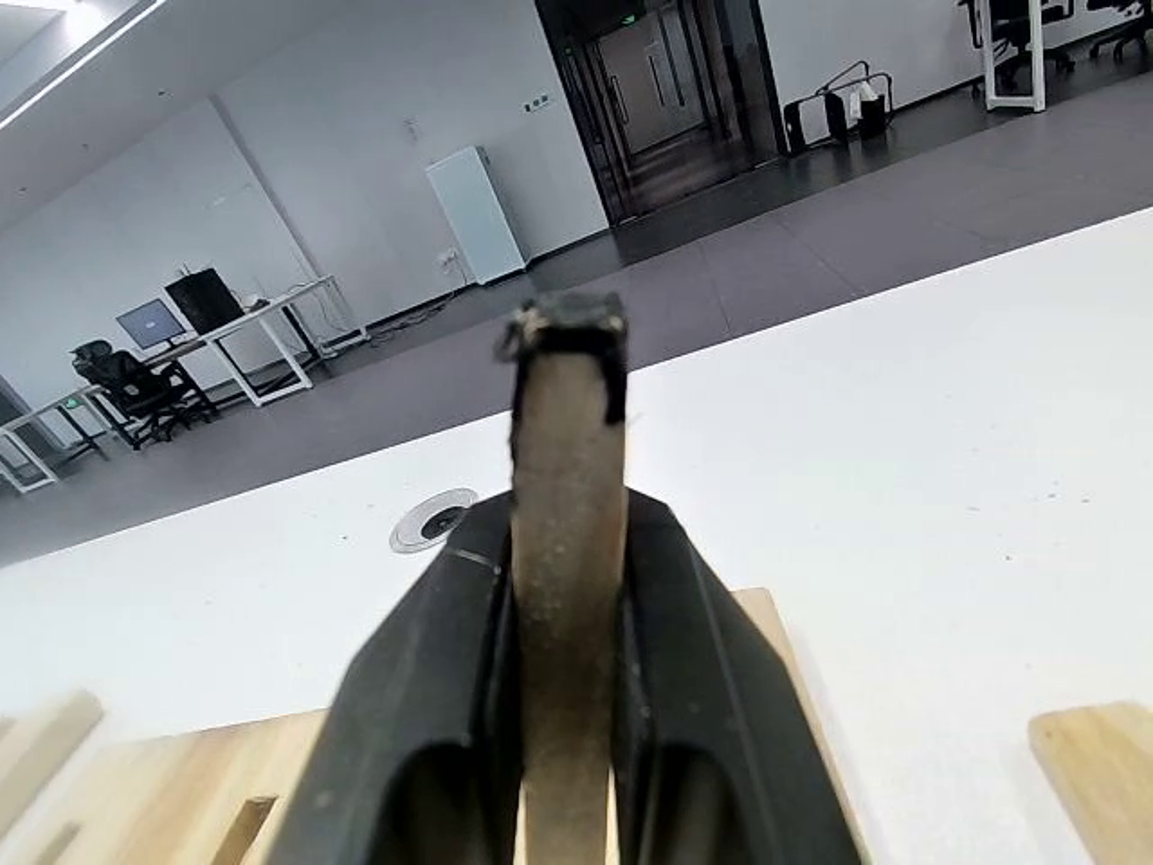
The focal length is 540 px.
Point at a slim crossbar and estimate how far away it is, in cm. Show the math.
Pixel: (571, 453)
Opposite edges: (513, 579), (623, 578)
Apparent span = √((623 − 513)² + (579 − 578)²) = 110 px
Actual span ≈ 1.3 cm
Distance from the camera = focal length × actual span / apparent span = 540 × 1.3 / 110 = 6.4 cm
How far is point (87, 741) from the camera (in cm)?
26.3
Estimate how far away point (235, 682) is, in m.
0.261
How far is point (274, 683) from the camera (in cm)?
24.8
